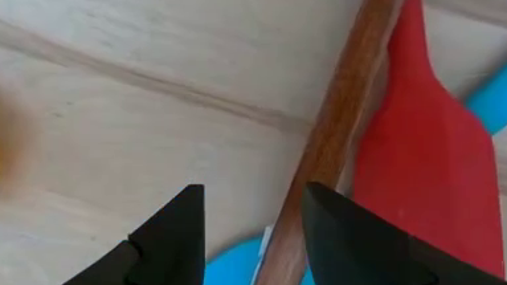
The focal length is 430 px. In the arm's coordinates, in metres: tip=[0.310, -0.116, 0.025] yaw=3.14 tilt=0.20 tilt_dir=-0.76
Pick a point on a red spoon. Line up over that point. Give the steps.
Red spoon: at (425, 178)
Going straight down, the gripper lands at: (255, 161)
Error right in the image ≈ 0.045 m
Error up in the image ≈ 0.004 m
Image right, in the arm's axes = (cos(yaw), sin(yaw)) = (cos(3.14), sin(3.14)) = (-1.000, 0.002)
Image up, in the arm's axes = (-sin(yaw), cos(yaw)) = (-0.002, -1.000)
Move = error right × image right + error up × image up = 0.045 × (-1.000, 0.002) + 0.004 × (-0.002, -1.000) = (-0.045, -0.004) m
Target = tip + move = (0.310, -0.116) + (-0.045, -0.004) = (0.265, -0.120) m
Distance to move = √((-0.045)² + (-0.004)²) = 0.045 m
Already lined up (within 0.02 m)? 0.045 ≥ 0.02, so no
